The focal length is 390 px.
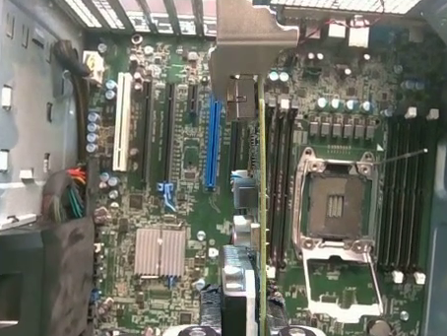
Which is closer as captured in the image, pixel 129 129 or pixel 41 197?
pixel 41 197

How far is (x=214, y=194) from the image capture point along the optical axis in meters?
0.355

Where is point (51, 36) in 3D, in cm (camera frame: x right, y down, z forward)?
(-12.8, -9.7, 28.9)

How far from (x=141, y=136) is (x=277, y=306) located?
24.7 centimetres

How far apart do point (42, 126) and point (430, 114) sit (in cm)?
32.2

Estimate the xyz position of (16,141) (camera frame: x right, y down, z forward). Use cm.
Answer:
(-13.3, -1.7, 24.8)

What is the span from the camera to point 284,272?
338 mm

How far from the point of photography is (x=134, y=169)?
353mm

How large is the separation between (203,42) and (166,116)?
76 mm

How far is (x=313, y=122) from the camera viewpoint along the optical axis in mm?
353

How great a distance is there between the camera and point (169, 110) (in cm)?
35.1

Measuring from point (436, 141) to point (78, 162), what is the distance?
323 millimetres

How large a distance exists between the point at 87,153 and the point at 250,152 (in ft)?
0.485

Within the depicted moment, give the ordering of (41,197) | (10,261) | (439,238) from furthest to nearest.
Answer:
(439,238) > (41,197) > (10,261)

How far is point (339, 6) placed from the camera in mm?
318

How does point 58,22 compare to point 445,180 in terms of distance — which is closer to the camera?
point 58,22

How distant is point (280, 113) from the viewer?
35.0cm

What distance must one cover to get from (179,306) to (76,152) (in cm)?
17.0

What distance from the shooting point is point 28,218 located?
261mm

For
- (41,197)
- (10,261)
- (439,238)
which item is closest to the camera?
(10,261)

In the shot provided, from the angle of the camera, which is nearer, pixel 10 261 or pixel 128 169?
pixel 10 261

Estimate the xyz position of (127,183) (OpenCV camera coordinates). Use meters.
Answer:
(-0.088, 0.015, 0.353)

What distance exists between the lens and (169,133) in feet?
1.157
